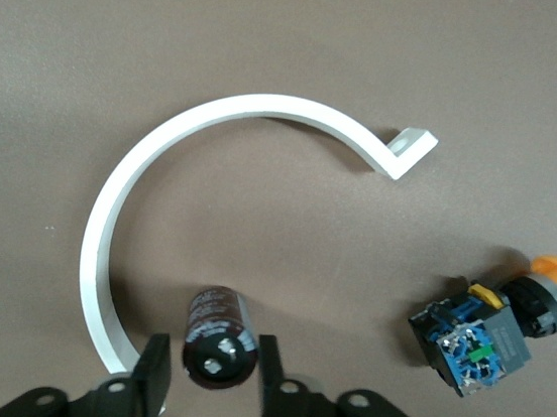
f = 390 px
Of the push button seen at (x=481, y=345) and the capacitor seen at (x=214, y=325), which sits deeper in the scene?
The push button.
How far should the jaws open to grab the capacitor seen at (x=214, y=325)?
2.6 centimetres.
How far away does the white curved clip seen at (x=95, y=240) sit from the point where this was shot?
16.2 centimetres.
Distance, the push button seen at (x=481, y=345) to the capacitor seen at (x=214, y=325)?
12.3 centimetres.
